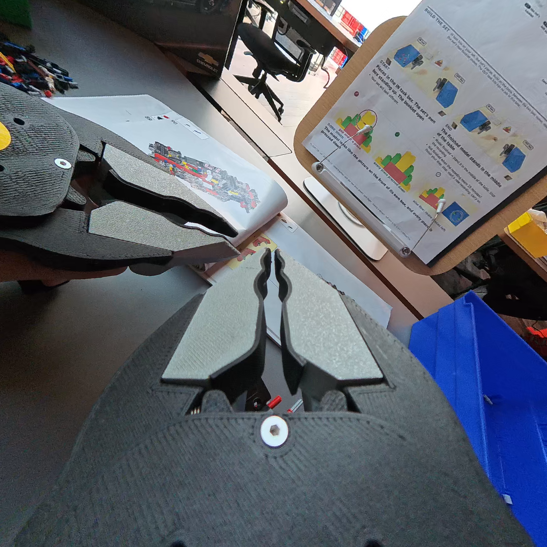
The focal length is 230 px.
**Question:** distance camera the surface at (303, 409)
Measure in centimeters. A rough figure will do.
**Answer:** About 23 cm.

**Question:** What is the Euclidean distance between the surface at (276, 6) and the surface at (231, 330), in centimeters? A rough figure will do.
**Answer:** About 215 cm.

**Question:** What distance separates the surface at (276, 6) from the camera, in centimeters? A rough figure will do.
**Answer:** About 142 cm.

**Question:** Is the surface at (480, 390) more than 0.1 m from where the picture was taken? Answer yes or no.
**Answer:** Yes.

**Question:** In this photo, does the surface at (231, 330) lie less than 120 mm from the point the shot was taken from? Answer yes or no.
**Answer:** Yes.

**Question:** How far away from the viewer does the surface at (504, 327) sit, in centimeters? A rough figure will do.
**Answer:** About 33 cm.

